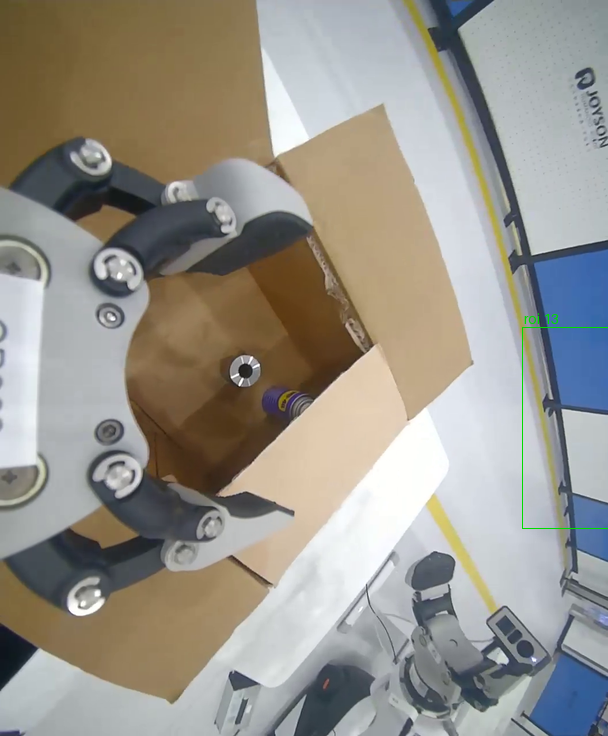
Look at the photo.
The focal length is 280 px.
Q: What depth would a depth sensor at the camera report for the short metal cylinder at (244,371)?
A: 1.1 feet
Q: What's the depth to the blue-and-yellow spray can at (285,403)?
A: 1.1 feet
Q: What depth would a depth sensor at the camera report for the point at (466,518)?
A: 6.3 feet
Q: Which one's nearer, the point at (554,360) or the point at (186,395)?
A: the point at (186,395)
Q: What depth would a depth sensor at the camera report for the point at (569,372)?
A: 7.1 feet
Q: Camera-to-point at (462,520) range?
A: 6.2 feet
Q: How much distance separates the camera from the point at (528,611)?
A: 9.7 feet
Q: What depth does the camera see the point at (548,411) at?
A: 8.2 feet
